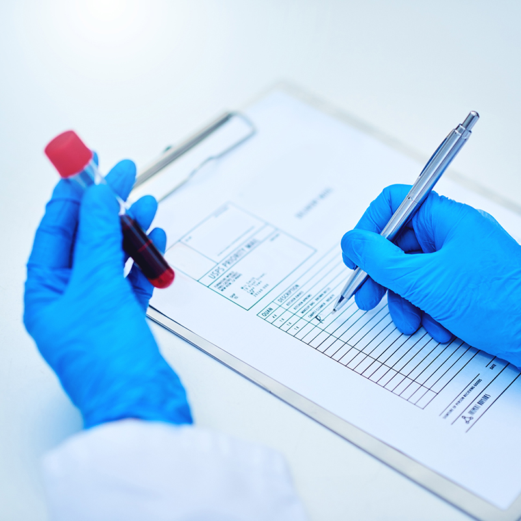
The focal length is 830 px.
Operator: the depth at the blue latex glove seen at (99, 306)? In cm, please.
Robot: Maybe 39.7 cm.
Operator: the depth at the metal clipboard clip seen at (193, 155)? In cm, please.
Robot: Maybe 56.1 cm.
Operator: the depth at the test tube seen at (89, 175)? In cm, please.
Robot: Maybe 41.2 cm.
